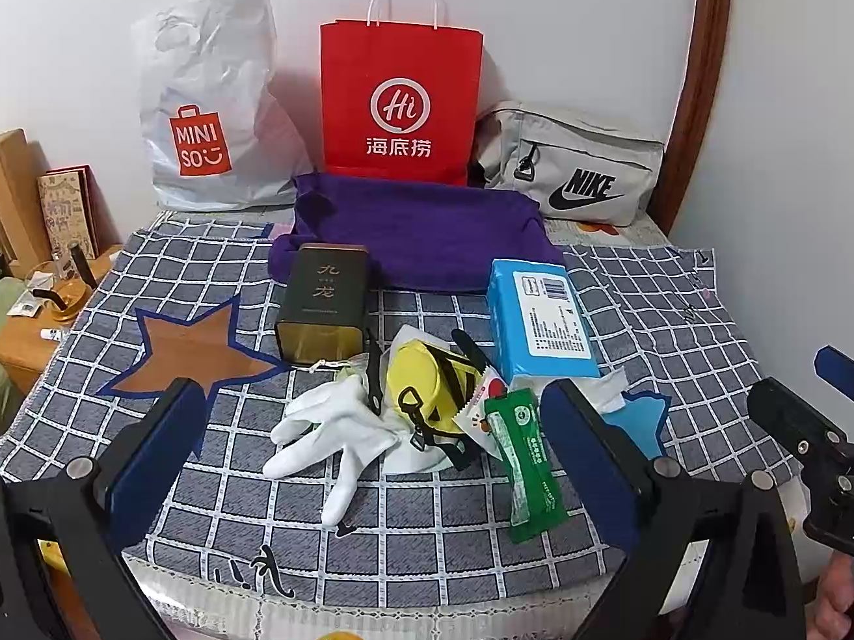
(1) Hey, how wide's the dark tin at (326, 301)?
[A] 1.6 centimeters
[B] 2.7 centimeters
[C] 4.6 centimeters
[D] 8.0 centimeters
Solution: D
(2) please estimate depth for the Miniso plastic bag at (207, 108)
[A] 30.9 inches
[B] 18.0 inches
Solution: B
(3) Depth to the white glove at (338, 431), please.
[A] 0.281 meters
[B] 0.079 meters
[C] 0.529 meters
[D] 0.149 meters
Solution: A
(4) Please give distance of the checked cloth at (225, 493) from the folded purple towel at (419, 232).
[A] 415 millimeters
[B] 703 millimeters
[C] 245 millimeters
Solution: A
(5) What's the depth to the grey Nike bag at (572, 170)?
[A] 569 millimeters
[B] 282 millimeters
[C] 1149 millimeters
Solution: A
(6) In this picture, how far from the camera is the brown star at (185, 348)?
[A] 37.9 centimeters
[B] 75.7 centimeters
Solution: A
